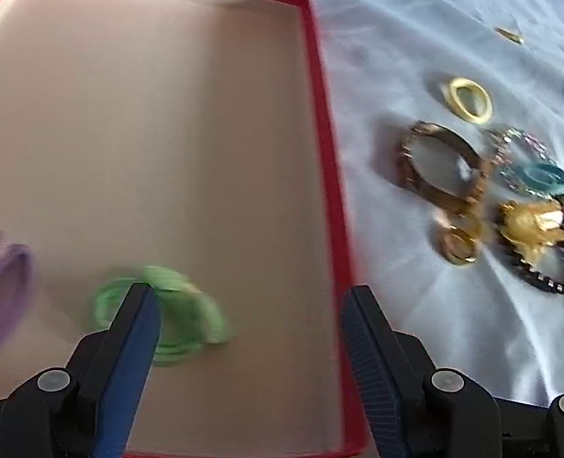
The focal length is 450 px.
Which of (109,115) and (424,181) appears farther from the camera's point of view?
(424,181)

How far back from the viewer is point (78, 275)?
6.74 inches

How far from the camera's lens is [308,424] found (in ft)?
0.548

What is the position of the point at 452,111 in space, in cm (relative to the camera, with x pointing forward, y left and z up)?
(29.0, -12.1, 7.9)

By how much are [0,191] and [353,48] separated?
0.244 m

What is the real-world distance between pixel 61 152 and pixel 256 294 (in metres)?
0.116

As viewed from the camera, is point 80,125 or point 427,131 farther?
point 427,131

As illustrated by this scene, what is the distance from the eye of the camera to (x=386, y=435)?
78 millimetres

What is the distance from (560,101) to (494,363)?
27.6 cm

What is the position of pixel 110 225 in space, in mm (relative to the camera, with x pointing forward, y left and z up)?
(187, 75, 1)

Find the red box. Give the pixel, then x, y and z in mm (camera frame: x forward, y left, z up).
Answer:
(329, 170), at (208, -23, 27)

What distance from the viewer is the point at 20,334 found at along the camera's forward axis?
0.496ft

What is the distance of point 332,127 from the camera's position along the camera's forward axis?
21.2cm

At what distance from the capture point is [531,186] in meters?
0.265

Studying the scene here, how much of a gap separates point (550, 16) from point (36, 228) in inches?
23.99

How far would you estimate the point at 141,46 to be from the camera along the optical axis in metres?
0.247

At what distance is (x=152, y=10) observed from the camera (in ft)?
0.868

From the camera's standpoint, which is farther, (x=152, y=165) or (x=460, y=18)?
(x=460, y=18)
